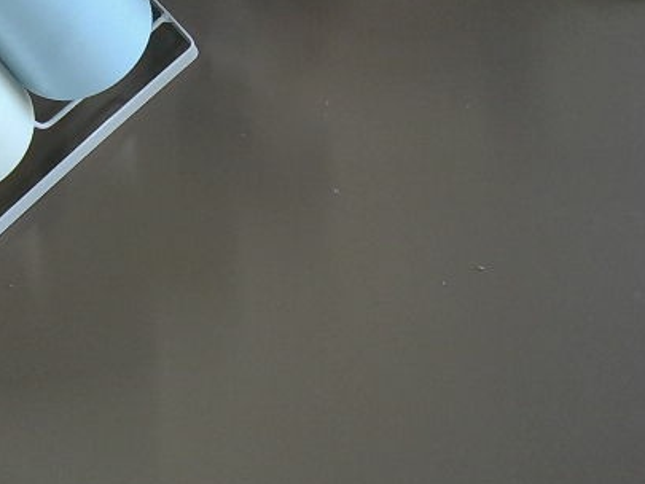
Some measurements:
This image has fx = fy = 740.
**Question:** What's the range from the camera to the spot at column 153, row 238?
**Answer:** 42 centimetres

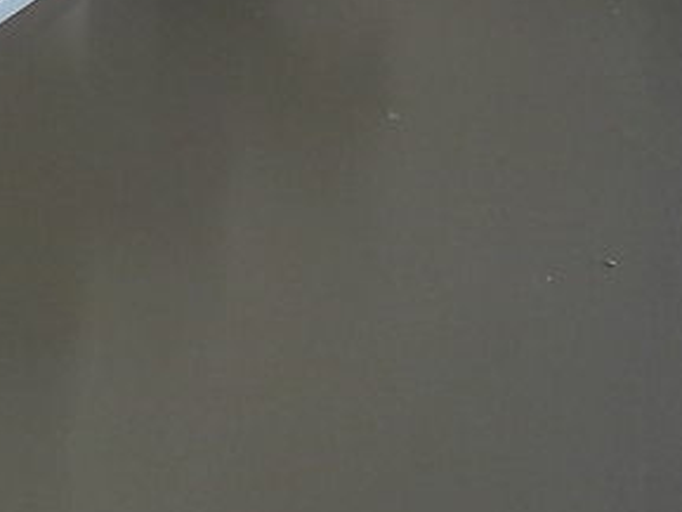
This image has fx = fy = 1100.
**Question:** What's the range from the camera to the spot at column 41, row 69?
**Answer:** 40 centimetres

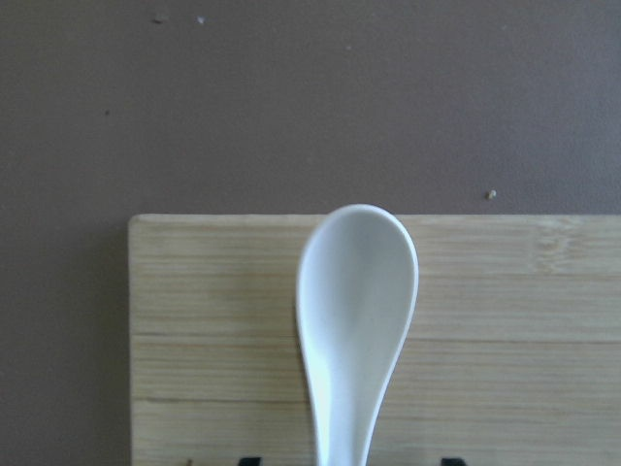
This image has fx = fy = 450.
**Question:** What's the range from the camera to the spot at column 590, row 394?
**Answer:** 15 centimetres

